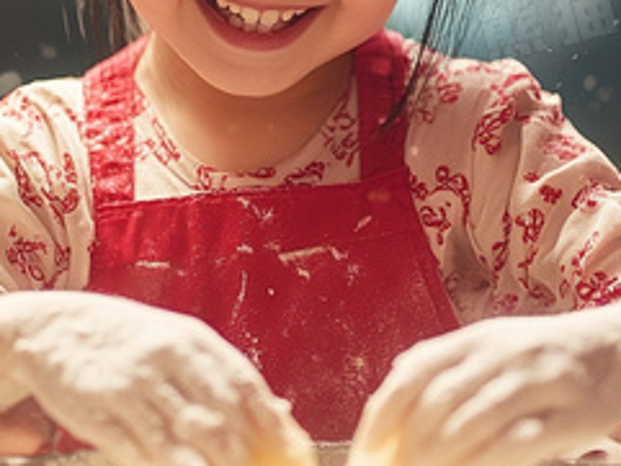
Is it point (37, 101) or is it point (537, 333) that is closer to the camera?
point (537, 333)

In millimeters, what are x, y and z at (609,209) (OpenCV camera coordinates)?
(182, -14, 1071)

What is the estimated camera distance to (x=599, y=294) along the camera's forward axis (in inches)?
41.2

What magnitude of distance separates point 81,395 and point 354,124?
1.45 ft

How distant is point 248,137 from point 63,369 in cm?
41

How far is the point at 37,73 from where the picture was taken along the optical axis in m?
1.52

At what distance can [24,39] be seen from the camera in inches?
63.2

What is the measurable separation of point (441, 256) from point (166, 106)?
0.69 feet

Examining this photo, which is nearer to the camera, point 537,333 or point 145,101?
point 537,333

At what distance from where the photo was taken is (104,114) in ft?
3.83

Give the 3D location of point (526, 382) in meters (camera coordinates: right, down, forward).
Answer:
(0.09, 0.06, 0.73)

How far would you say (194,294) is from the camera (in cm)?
113

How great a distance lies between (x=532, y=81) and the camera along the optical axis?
117cm

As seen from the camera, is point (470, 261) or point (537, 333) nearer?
point (537, 333)

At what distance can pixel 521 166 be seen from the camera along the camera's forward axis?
111 cm

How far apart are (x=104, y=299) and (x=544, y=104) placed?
1.46 ft

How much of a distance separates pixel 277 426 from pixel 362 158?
427 millimetres

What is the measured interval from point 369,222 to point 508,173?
0.10m

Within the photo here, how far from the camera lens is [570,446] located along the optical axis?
77 centimetres

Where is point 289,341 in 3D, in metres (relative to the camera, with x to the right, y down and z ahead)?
(-0.01, 0.07, 1.14)

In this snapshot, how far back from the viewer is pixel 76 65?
1.50 metres
